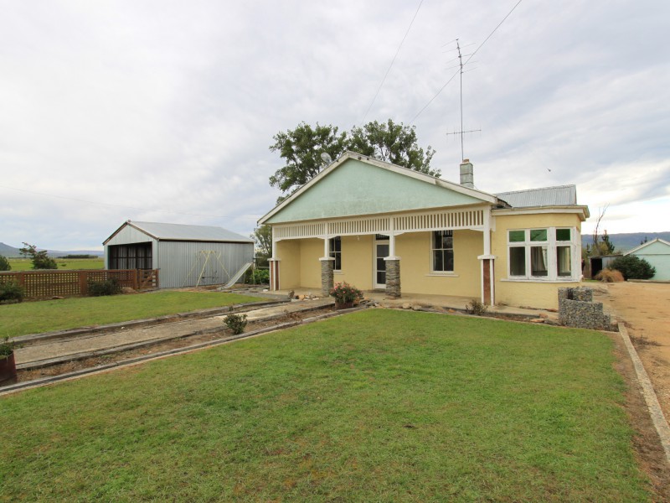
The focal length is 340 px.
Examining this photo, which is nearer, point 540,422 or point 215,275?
point 540,422

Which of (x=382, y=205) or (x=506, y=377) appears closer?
(x=506, y=377)

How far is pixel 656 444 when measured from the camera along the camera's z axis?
3.16 m

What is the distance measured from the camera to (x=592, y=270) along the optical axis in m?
28.3

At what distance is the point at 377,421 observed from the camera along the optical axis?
3.48 m

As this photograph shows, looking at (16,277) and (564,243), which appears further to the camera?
(16,277)

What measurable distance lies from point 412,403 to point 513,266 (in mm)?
9055

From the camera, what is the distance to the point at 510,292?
11.2 metres

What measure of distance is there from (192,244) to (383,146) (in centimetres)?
1863

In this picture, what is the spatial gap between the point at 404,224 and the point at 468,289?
3.50 m

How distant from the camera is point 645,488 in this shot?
8.26 feet

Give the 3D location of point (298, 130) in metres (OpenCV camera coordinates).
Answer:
(-3.17, -10.54, 29.38)

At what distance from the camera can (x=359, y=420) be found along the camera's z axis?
349 cm

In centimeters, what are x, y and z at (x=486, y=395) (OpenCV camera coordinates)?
(183, 174, 409)

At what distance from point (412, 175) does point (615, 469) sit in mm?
10930

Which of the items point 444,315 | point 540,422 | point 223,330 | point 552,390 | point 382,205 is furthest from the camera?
point 382,205

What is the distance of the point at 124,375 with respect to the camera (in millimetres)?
4965

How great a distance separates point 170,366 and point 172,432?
2252 millimetres

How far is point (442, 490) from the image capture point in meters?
2.45

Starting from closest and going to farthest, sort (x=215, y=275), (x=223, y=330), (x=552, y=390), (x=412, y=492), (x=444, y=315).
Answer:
(x=412, y=492)
(x=552, y=390)
(x=223, y=330)
(x=444, y=315)
(x=215, y=275)

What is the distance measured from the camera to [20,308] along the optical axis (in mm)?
12055

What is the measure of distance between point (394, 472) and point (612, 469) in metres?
1.74

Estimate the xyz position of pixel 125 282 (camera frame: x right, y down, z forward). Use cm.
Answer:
(-1109, 162, 1783)
